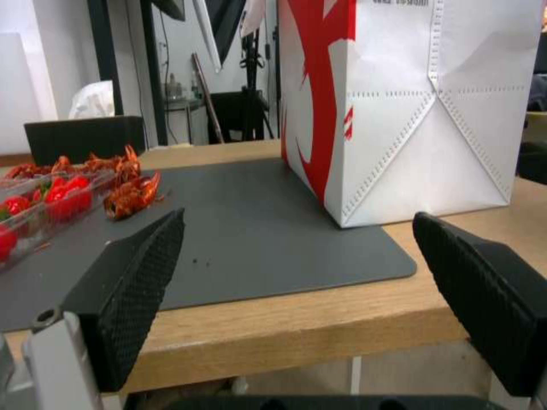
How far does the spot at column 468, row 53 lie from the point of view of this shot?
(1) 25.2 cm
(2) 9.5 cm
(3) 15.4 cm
1
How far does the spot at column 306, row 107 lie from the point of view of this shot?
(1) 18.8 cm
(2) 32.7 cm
2
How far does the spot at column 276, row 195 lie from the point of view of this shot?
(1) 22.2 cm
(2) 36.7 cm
2
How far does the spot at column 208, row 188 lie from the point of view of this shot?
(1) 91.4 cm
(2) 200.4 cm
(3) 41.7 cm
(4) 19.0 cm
3
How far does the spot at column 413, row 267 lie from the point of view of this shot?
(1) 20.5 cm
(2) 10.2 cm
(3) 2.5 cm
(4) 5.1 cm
1
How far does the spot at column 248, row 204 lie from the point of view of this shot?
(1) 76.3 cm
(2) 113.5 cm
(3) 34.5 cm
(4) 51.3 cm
3
